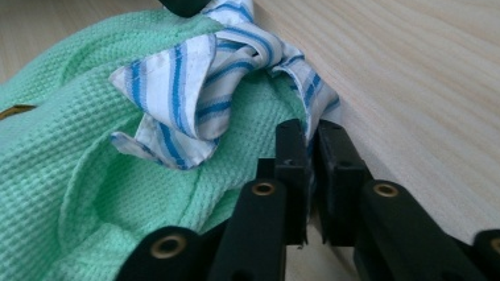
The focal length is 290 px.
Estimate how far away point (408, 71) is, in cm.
12.7
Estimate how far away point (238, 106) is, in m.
0.10
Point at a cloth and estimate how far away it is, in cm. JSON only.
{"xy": [180, 83], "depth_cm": 7.4}
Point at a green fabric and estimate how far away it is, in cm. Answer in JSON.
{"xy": [87, 198], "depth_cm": 8.5}
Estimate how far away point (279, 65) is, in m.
0.10
